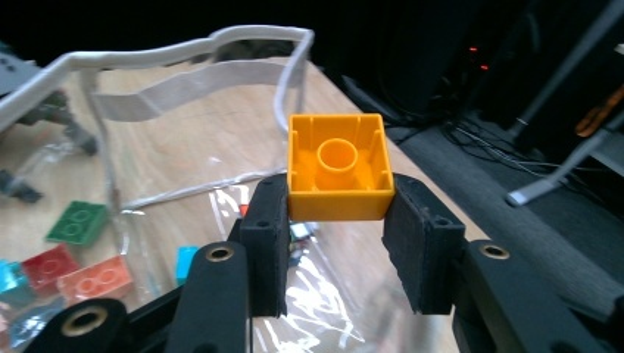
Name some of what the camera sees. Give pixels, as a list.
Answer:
- orange brick (339, 166)
- clear plastic bag (184, 46)

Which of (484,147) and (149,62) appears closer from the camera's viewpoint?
(149,62)

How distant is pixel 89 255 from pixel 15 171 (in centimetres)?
14.3

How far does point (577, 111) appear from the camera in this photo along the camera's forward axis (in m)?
1.637

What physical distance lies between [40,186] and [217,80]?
0.773ft

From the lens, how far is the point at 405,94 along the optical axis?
5.533 feet

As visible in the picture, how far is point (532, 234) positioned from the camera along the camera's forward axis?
1.412m

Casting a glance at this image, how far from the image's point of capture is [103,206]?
314mm

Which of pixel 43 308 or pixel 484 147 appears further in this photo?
pixel 484 147

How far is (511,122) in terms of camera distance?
2.012 metres

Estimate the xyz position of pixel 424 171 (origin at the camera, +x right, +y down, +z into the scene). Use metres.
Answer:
(0.554, -0.031, 1.560)

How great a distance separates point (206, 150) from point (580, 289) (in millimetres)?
1543

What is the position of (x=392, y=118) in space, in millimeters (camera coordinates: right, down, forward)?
(448, -327, 1766)

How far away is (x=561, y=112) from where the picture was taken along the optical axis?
1680mm

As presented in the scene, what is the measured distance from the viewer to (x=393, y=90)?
5.617ft

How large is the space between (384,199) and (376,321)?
27.2 centimetres

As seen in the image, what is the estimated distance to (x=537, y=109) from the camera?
180.1cm

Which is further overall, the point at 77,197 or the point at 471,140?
the point at 471,140
